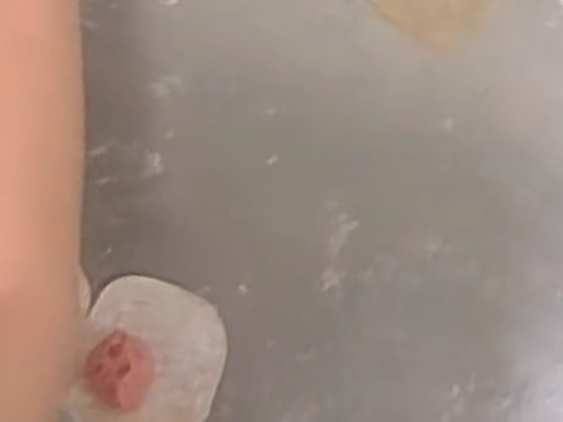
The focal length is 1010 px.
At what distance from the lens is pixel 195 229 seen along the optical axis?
21.30 inches

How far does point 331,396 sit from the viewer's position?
1.747 ft

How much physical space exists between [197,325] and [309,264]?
0.066 m

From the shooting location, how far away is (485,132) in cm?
53.8

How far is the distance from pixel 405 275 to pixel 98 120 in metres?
0.183

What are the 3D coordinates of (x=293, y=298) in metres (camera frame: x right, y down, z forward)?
(0.006, 0.045, 0.535)

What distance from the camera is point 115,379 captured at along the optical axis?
20.17 inches

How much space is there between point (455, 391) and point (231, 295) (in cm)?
12.5

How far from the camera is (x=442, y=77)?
1.775 ft

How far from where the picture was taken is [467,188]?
0.536 m

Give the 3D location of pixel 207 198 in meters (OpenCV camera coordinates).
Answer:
(-0.039, -0.007, 0.543)

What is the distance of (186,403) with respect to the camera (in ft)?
1.754

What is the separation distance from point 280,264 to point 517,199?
130 mm

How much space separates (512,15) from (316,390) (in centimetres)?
22.5

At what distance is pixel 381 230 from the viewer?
0.536m

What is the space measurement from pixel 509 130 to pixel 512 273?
7.5 centimetres

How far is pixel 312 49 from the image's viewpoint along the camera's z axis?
54.4cm

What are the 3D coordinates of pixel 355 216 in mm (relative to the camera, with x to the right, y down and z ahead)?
(39, 2, 537)
